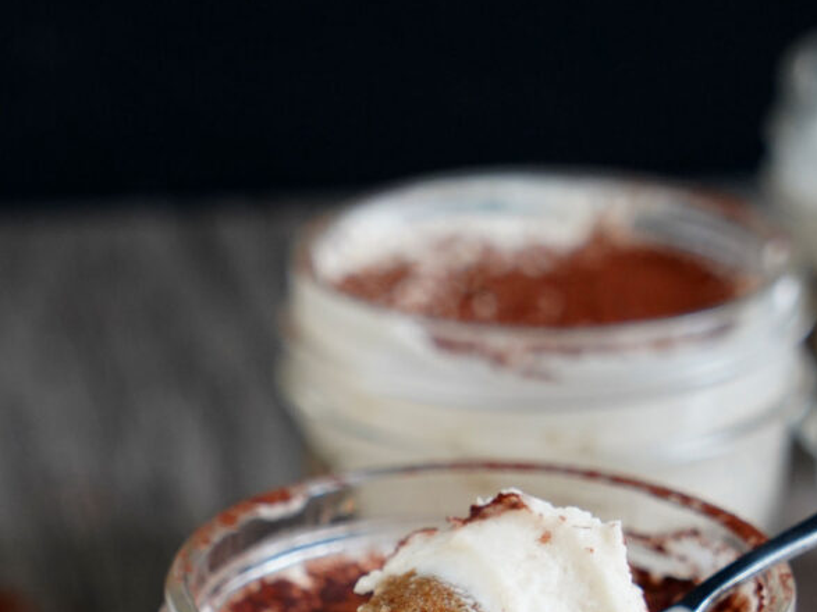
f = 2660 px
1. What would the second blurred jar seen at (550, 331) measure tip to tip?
about 79 mm
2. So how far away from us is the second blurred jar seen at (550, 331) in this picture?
about 385 mm
